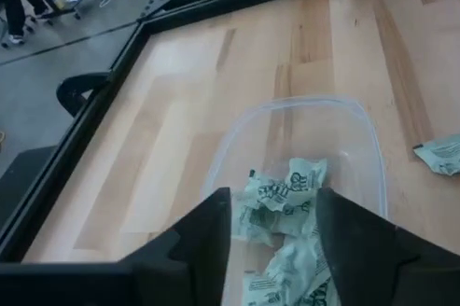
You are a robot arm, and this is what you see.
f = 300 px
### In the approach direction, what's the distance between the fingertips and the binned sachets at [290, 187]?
8.1 cm.

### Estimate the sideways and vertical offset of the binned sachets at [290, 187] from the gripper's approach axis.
1.8 cm right; 3.6 cm down.

